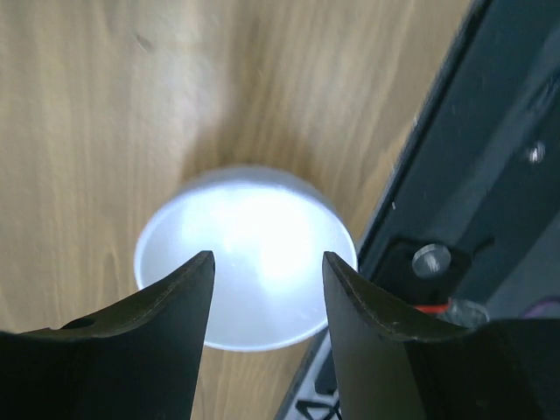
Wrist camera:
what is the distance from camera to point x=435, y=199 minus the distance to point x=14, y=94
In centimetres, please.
5.2 cm.

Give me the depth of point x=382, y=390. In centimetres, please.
6.2 cm.

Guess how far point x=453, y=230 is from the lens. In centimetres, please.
25.6 cm.

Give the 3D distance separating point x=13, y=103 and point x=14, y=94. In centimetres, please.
0.6 cm.

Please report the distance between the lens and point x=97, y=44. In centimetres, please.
17.9 cm.

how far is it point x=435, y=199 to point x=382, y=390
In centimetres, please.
20.6 cm.

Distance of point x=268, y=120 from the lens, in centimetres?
20.5 cm.

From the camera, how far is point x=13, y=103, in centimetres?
19.2 cm.

